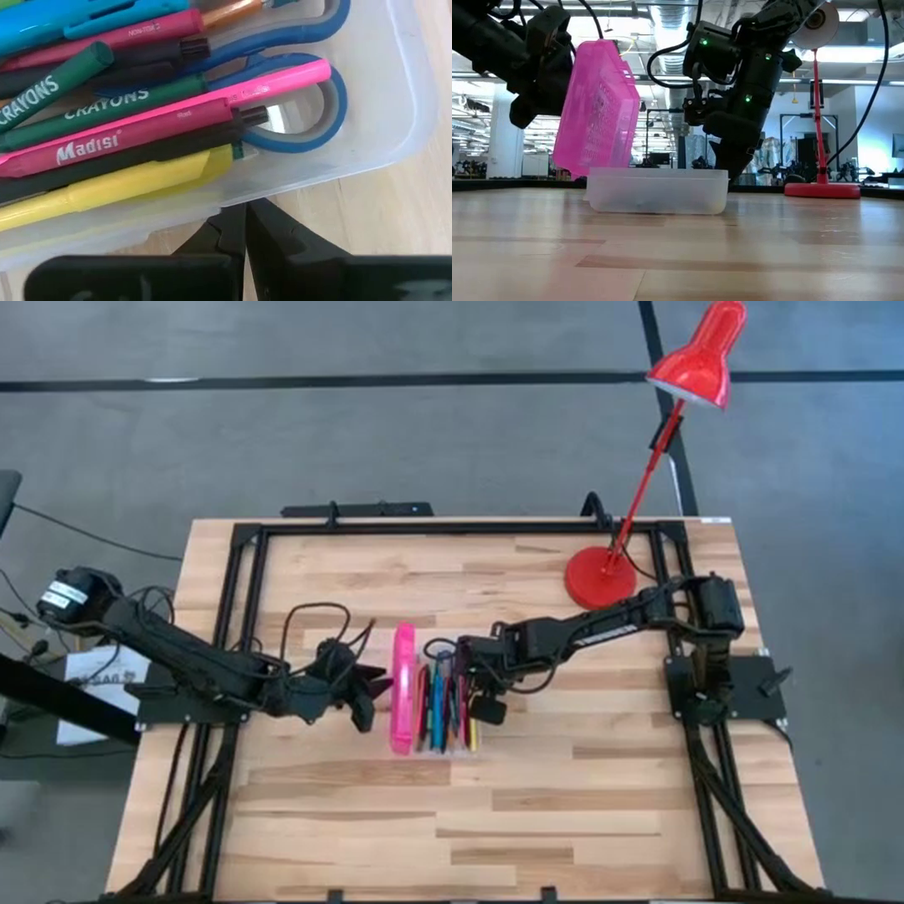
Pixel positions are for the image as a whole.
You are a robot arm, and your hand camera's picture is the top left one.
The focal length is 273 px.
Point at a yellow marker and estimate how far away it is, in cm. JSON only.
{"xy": [116, 184], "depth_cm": 9.0}
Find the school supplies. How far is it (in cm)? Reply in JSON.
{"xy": [108, 125], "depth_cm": 9.0}
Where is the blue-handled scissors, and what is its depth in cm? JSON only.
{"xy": [316, 117], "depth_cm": 11.2}
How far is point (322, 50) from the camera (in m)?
0.112
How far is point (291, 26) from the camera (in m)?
0.096
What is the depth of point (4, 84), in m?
0.094
